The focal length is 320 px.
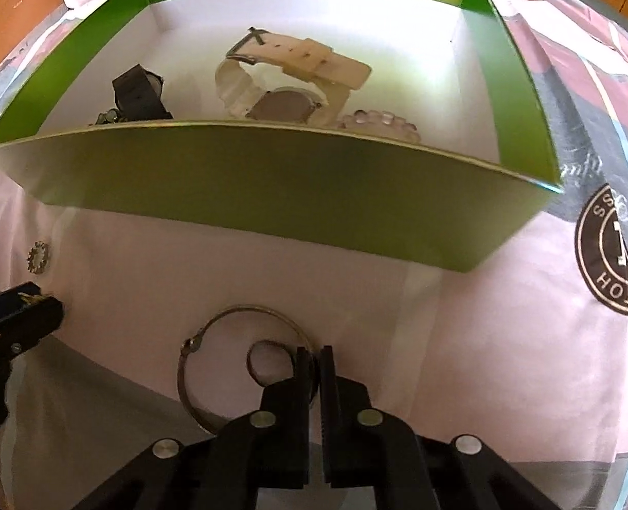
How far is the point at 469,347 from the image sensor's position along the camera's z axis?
122 millimetres

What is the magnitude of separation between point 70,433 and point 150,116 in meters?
0.169

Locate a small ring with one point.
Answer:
(270, 363)

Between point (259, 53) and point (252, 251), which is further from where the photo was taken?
point (252, 251)

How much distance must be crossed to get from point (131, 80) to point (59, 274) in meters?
0.117

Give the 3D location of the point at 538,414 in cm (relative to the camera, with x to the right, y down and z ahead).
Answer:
(10.6, 7.3, 10.7)

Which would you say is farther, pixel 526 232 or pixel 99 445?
pixel 526 232

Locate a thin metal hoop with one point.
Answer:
(238, 351)

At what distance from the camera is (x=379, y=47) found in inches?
7.74

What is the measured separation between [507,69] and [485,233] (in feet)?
0.259

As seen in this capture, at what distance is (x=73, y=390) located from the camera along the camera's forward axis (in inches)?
4.67

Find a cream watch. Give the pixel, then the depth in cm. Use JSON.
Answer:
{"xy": [289, 74], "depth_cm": 11.5}

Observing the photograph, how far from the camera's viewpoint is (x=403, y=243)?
12.2 centimetres

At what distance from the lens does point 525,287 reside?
0.427ft

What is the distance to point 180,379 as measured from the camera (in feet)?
0.400

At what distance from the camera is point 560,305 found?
0.125m

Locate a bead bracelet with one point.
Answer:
(382, 122)

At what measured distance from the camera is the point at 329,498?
10.1 cm

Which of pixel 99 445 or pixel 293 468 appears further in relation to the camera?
pixel 99 445

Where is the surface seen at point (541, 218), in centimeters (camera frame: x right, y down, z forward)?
(12.6, -2.3, 14.3)

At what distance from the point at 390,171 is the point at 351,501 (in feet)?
0.410
